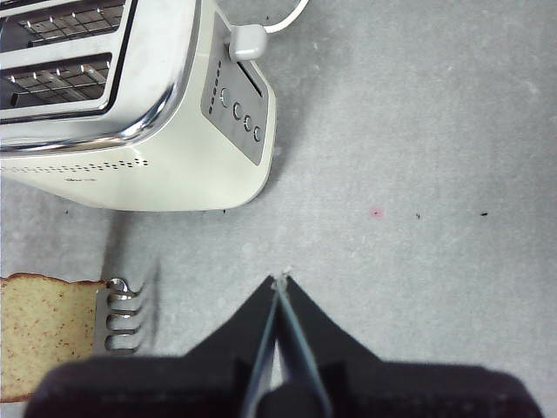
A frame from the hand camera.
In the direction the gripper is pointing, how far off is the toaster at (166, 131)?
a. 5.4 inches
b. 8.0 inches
a

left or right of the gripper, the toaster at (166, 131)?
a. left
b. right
a

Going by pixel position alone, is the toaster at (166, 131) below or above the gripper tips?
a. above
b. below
a

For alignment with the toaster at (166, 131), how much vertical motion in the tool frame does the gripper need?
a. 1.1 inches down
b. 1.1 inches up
b

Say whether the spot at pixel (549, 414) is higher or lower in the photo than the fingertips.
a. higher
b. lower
b

